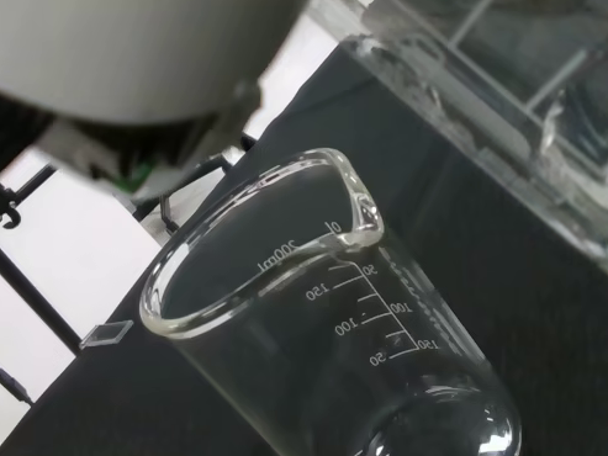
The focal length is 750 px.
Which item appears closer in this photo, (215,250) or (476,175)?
(215,250)

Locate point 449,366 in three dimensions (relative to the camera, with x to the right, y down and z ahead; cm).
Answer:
(4.5, 4.3, 23.5)

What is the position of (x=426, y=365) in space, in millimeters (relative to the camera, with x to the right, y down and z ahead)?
(39, 44, 242)

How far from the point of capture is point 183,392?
356mm

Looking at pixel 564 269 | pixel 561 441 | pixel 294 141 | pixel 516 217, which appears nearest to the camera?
pixel 561 441

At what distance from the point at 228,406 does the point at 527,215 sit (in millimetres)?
147

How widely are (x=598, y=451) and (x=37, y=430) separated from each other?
1.054 feet

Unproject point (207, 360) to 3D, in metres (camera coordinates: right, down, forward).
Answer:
(-0.023, 0.032, 0.182)

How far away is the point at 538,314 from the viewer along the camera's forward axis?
0.826 ft

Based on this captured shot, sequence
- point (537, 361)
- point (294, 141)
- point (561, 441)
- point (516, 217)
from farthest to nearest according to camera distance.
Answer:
point (294, 141), point (516, 217), point (537, 361), point (561, 441)

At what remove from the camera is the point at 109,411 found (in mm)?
387

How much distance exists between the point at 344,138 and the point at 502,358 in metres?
0.276

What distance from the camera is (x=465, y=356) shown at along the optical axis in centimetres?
22.6

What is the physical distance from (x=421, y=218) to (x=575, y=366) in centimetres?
13.6

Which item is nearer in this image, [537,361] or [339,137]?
[537,361]

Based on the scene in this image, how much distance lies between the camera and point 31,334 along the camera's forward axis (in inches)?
63.45

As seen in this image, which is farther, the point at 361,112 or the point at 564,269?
the point at 361,112

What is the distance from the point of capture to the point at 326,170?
0.676 feet

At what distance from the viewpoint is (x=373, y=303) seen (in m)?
0.235

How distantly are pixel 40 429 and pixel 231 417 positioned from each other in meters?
0.161

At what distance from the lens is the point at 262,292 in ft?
0.545

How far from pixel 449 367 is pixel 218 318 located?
9.4 cm

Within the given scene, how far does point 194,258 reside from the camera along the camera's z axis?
20.9 cm
